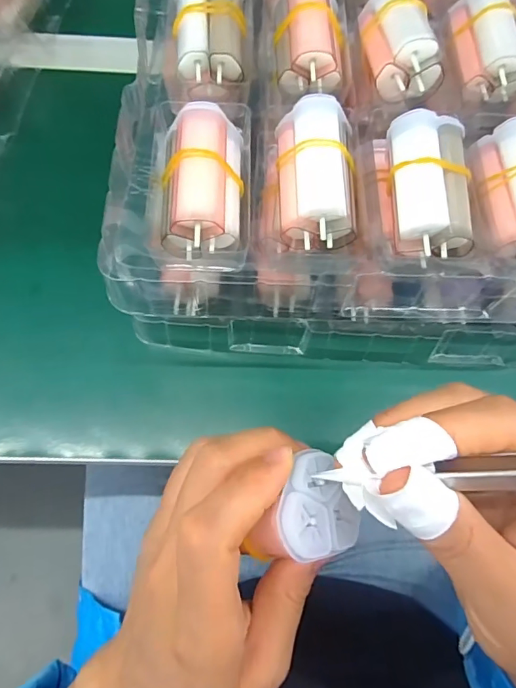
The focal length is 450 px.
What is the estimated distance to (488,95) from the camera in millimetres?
243

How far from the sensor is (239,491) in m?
0.150

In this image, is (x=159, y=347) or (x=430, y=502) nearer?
(x=430, y=502)

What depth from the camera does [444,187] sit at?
0.645 ft

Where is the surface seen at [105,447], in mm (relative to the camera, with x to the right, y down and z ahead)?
(-84, 57, 251)

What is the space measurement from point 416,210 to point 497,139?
63 mm

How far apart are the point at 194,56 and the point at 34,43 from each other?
7.85 inches

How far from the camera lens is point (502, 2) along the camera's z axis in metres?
0.234

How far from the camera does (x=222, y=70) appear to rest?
22.8cm

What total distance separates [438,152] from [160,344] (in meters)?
0.181

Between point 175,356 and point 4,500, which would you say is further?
point 4,500

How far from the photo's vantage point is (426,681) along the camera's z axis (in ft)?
0.767

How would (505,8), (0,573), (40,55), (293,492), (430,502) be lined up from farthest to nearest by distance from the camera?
(0,573) > (40,55) > (505,8) > (293,492) > (430,502)

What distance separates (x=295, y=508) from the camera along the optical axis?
0.513ft

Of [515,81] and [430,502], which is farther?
[515,81]

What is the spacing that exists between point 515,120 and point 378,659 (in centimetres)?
27.9

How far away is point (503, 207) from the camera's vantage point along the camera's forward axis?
0.207m

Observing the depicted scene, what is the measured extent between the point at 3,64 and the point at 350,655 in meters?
0.439

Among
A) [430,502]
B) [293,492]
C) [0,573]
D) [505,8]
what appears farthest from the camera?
[0,573]

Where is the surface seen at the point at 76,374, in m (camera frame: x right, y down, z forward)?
(-0.107, 0.018, 0.266)

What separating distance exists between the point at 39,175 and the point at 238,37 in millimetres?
212

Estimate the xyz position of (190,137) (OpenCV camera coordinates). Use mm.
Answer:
(-30, -93, 198)

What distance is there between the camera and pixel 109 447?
0.251 metres
